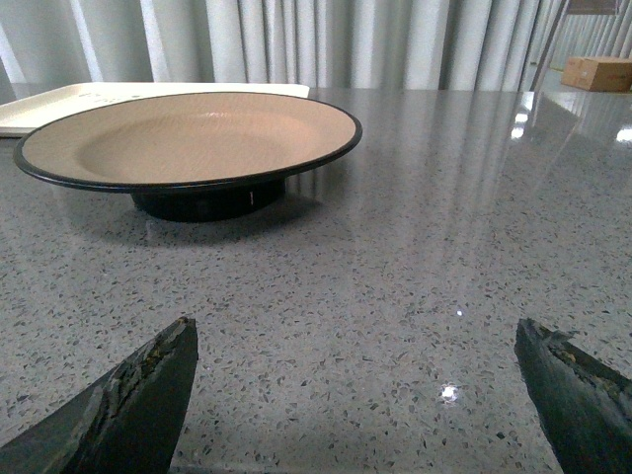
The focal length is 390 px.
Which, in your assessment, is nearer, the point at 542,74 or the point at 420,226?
the point at 420,226

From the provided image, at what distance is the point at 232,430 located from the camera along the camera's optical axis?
0.13 m

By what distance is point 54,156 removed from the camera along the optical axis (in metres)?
0.24

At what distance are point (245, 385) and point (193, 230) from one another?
0.419ft

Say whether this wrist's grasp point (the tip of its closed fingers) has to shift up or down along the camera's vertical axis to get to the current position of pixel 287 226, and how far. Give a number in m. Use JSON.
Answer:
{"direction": "up", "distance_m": 0.032}

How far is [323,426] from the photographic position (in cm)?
13.2

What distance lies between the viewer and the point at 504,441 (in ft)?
0.42

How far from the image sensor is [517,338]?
0.10 metres

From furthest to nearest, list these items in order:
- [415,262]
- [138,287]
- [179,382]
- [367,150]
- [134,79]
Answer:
[134,79]
[367,150]
[415,262]
[138,287]
[179,382]

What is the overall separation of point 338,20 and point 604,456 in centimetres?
70.4

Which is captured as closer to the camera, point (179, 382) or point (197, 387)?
point (179, 382)

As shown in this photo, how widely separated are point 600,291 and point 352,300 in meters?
0.13

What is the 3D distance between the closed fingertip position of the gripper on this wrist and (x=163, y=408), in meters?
0.05

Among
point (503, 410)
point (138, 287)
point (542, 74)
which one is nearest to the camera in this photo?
point (503, 410)

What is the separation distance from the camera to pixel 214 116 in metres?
0.35

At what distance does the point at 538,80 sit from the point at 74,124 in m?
0.72

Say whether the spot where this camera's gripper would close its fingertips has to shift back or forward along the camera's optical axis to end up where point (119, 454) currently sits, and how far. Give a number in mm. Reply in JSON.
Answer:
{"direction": "back", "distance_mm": 32}

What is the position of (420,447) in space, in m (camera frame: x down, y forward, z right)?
(0.066, 0.126, 0.033)

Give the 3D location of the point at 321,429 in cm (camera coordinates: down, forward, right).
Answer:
(6.3, 13.1, 0.2)

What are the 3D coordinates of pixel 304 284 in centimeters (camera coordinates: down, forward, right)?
(2.2, 20.0, -0.6)

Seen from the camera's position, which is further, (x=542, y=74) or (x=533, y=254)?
(x=542, y=74)

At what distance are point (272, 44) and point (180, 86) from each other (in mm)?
168

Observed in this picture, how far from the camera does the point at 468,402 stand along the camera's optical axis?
0.14 metres

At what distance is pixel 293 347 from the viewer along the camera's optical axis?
0.16m

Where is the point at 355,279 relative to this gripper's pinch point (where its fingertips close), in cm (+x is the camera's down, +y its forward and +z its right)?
(-0.3, 10.3, 1.3)

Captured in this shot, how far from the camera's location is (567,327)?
0.574ft

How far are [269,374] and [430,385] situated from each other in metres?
0.06
